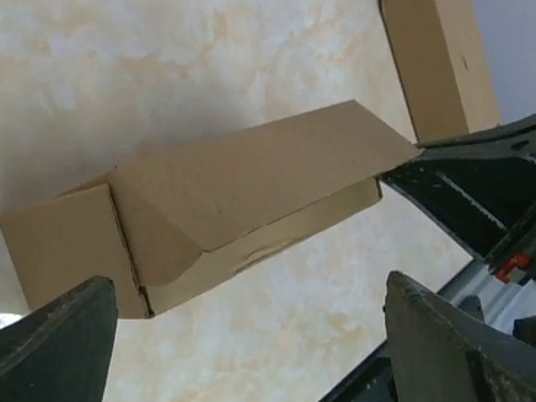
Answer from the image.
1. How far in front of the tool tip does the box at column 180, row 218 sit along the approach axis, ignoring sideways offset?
42 mm.
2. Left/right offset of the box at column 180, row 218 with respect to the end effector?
23 mm to the left.
